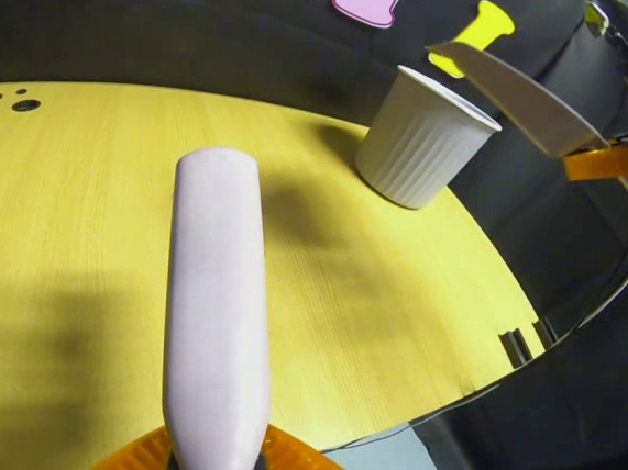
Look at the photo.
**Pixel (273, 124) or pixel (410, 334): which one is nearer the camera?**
It looks like pixel (410, 334) is nearer.

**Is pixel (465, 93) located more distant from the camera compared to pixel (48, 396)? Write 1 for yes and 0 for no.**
1

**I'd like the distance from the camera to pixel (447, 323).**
Pixel (447, 323) sits about 48.7 cm away.

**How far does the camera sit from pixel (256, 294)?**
Roughly 11.5 cm.

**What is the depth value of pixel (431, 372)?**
It's roughly 40.3 cm from the lens.

